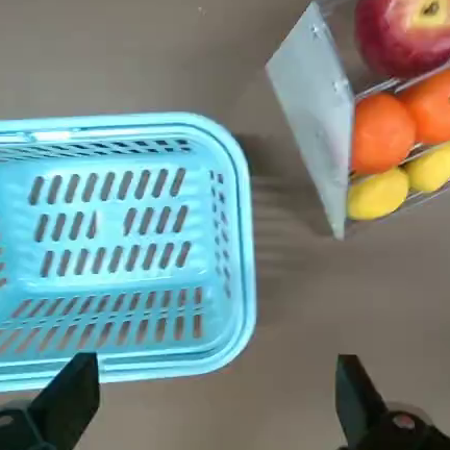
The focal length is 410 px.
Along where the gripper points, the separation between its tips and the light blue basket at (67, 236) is 0.36 meters.
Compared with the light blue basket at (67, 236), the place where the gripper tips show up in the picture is lower.
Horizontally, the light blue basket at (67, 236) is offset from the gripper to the left.
